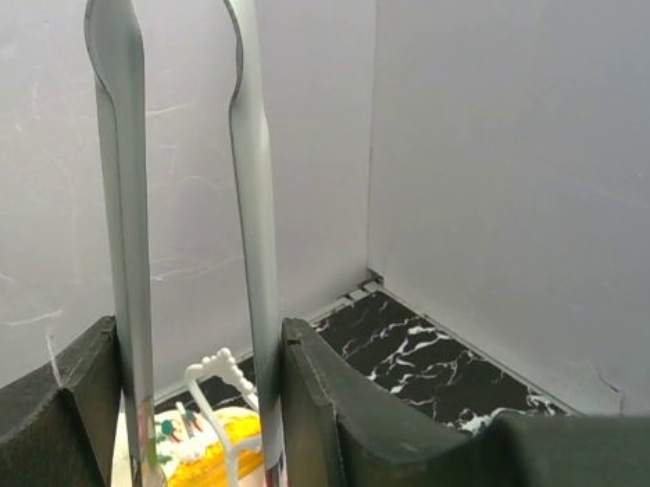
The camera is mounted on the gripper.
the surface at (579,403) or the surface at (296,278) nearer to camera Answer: the surface at (579,403)
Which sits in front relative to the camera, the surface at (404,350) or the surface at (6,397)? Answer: the surface at (6,397)
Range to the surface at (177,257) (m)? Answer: 0.681 meters
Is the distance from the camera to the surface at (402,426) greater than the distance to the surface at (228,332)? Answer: no
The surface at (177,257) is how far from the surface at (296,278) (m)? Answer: 0.203 meters
